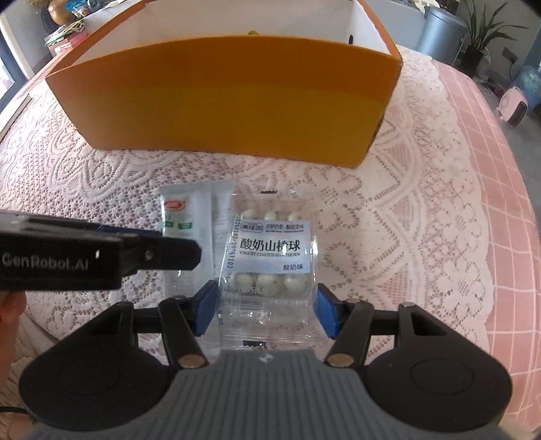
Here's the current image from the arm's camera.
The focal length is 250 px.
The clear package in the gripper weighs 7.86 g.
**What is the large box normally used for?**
It is used for holding or storing things.

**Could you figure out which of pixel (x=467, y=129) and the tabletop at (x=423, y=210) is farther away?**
pixel (x=467, y=129)

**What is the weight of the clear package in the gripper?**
7.86 g

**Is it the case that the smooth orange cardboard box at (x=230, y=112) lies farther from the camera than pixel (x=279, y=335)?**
Yes

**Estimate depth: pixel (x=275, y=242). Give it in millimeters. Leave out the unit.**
150

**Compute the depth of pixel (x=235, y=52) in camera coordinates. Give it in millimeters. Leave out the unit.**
129

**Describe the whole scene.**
A black gripper holds a clear plastic package with a printed label above a table with a pale patterned covering. Another clear package lies beside it, and a large orange-brown box stands behind them. A potted plant is visible in the background.

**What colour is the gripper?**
Black

